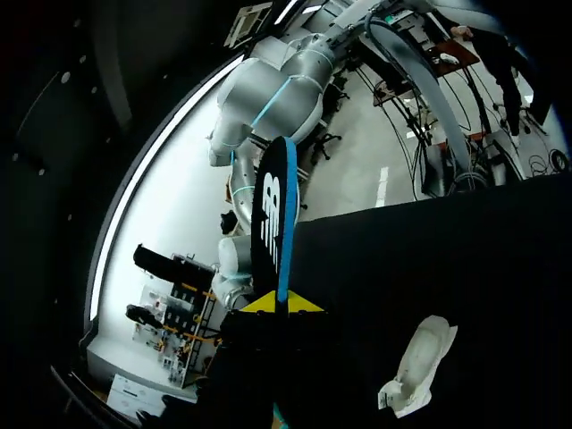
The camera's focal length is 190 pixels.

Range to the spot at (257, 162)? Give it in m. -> Roughly 3.19 m.
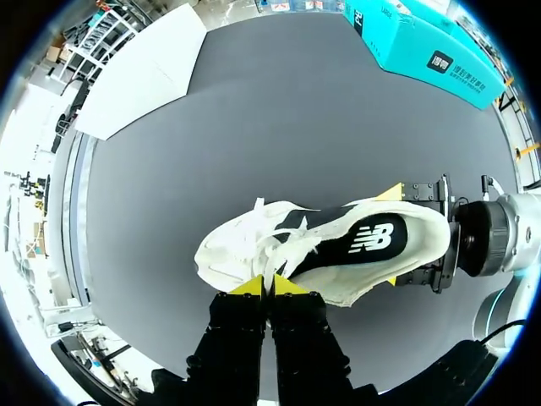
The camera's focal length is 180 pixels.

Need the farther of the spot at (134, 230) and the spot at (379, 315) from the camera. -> It's the spot at (134, 230).
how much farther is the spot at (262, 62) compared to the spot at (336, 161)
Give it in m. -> Something like 0.04 m.
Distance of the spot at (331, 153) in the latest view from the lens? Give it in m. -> Roughly 0.23 m from the viewpoint.
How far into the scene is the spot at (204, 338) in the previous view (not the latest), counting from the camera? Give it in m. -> Its depth is about 2.14 m.
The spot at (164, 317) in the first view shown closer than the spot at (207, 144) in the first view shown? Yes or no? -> yes
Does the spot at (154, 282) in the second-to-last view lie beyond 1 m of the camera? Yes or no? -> yes
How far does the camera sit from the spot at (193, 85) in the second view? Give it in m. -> I'd estimate 0.30 m.
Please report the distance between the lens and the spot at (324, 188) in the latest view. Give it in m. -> Depth: 0.23 m.
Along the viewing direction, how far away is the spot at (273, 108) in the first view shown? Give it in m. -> Roughly 0.27 m.
